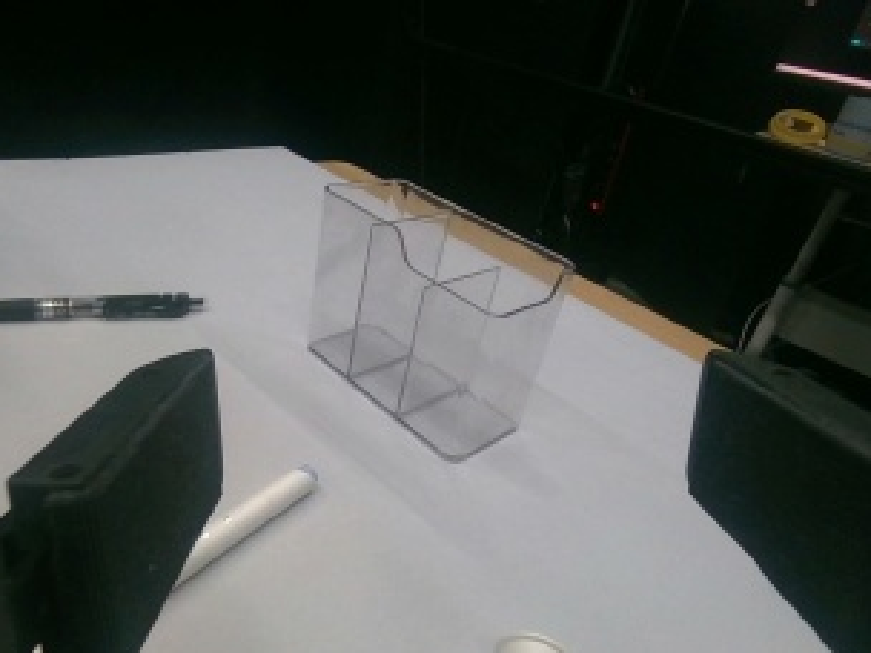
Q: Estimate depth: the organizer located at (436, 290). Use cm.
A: Approx. 29.0 cm.
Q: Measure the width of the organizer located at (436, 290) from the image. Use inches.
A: Approx. 5.1 in.
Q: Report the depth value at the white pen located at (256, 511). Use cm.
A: Approx. 25.1 cm.
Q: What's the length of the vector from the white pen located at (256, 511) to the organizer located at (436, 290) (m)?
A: Approx. 0.126 m.
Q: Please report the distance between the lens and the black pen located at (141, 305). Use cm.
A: Approx. 37.8 cm.
